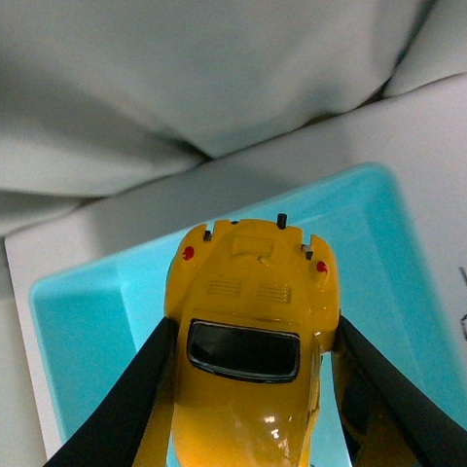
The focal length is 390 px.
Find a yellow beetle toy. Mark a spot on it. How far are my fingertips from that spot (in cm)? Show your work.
Where the fingertips would meet: pixel (242, 321), depth ≈ 10.2 cm
Yellow beetle toy: pixel (248, 341), depth ≈ 8.4 cm
Forward = object depth − fingertip depth = 8.4 − 10.2 = -1.8 cm
Right of the fingertips ≈ 0.0 cm
Down from the fingertips ≈ 0.1 cm
Straight-line distance = √(forward² + right² + down²) = √((-1.8)² + 0.0² + 0.1²) = 1.8 cm
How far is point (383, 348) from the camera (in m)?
0.287
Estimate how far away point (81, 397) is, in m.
0.282
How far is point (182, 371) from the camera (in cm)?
8.7
